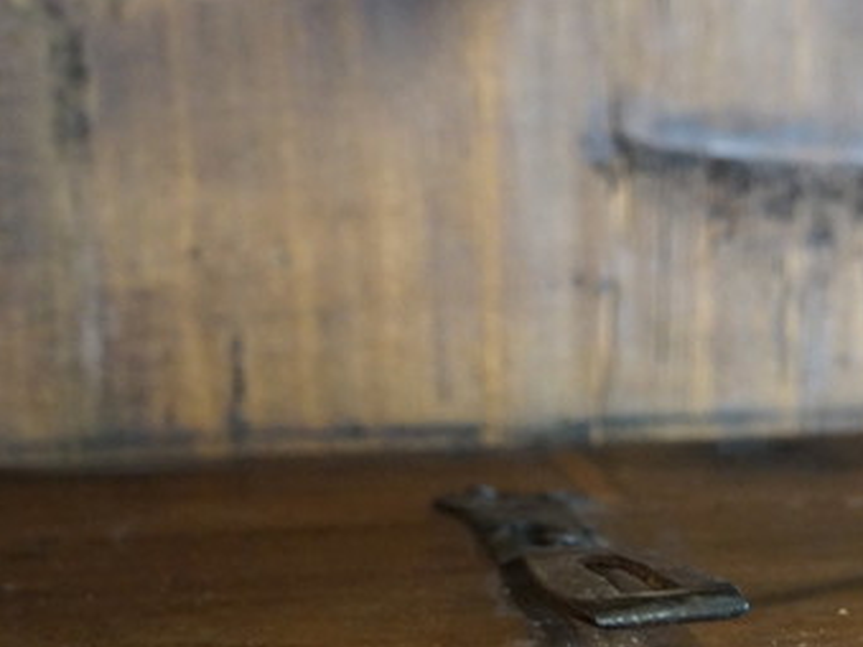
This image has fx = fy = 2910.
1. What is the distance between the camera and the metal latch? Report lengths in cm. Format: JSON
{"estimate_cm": 75}
